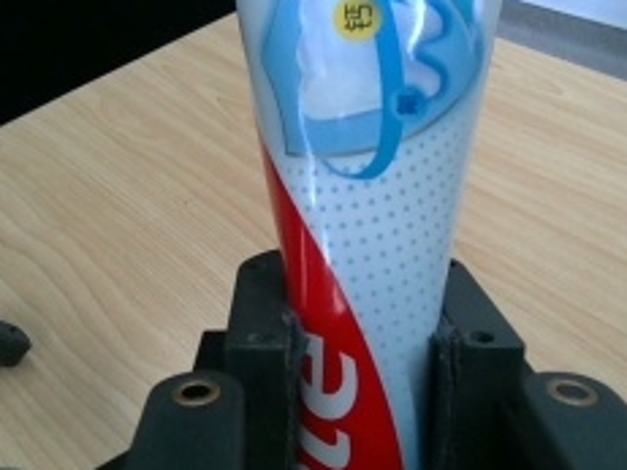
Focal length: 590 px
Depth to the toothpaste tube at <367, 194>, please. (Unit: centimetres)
7.0 centimetres.
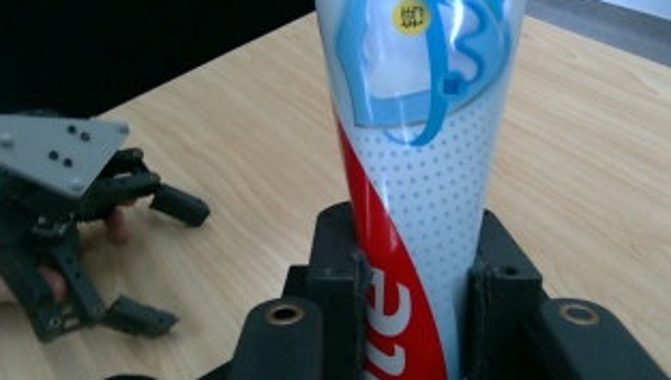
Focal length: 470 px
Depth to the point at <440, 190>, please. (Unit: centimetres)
7.0 centimetres.
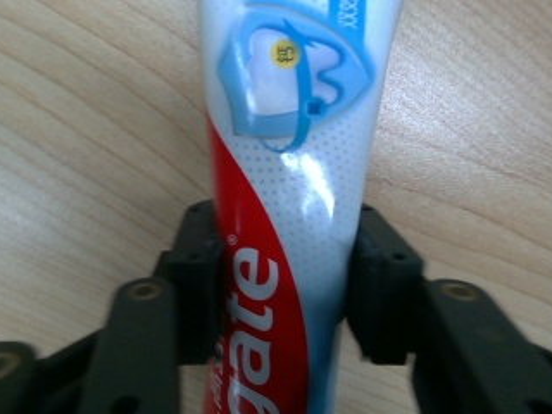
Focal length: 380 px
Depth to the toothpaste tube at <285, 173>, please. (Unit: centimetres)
6.8 centimetres.
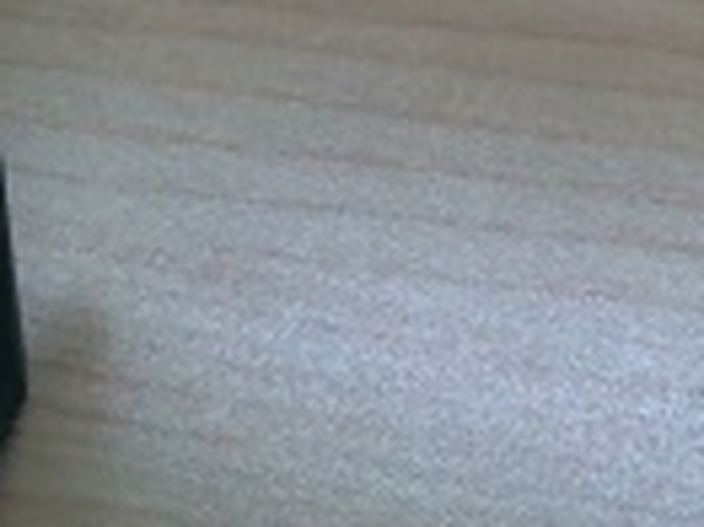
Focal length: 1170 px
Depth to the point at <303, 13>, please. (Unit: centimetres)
11.9 centimetres.
